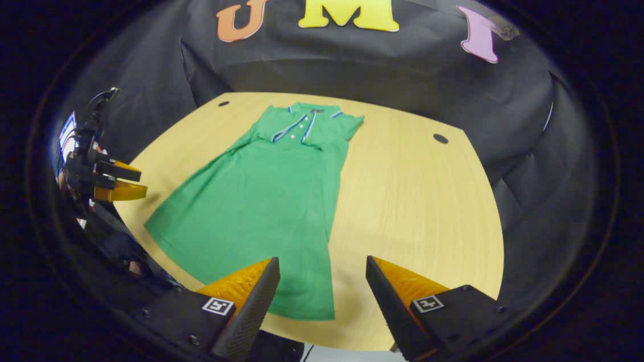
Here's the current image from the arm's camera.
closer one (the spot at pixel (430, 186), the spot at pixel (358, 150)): the spot at pixel (430, 186)
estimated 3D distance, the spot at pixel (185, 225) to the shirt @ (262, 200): 0.157 meters
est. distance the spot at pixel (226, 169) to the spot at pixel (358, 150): 0.293 meters
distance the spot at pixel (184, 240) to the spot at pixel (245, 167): 0.205 meters
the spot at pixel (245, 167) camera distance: 0.351 meters
